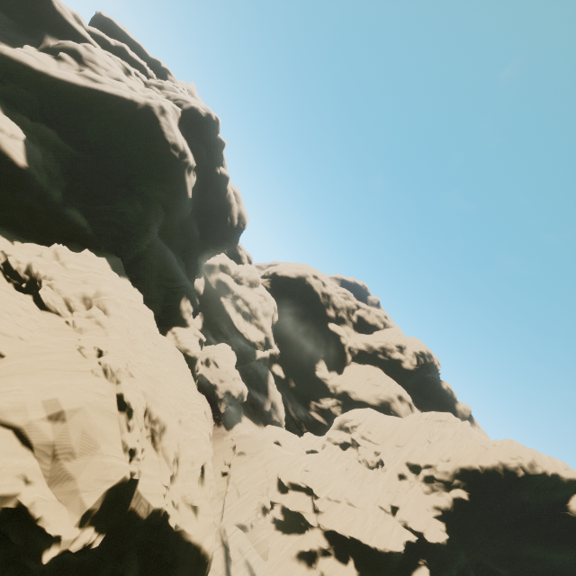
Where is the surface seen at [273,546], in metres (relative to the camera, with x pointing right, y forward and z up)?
(-1.91, 37.00, -33.24)

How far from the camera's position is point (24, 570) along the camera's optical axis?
1325 centimetres

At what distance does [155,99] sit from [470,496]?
232 feet

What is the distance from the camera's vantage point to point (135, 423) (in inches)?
703

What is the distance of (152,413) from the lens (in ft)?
70.1

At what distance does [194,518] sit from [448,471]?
123ft

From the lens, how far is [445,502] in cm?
4009

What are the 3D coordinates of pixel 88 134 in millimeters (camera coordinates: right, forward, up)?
(-24638, 35594, 18965)

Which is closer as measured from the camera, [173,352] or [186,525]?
[186,525]

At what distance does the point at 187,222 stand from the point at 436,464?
5816 centimetres

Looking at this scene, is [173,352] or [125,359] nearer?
[125,359]

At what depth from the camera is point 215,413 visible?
57.6m

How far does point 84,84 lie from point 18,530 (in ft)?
140

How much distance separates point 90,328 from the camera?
68.1 feet

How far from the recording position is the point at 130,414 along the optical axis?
17.7 m

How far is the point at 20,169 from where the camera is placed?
2578cm

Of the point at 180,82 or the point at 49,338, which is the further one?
the point at 180,82

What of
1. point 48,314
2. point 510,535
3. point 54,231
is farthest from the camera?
point 510,535

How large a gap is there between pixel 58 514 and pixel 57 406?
174 inches

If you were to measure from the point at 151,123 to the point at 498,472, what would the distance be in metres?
67.9

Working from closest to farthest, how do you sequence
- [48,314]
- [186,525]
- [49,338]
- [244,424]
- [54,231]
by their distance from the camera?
[49,338]
[48,314]
[186,525]
[54,231]
[244,424]

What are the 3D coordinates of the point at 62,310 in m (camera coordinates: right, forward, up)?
(-15.91, 20.33, -1.56)

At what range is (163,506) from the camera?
19047 millimetres
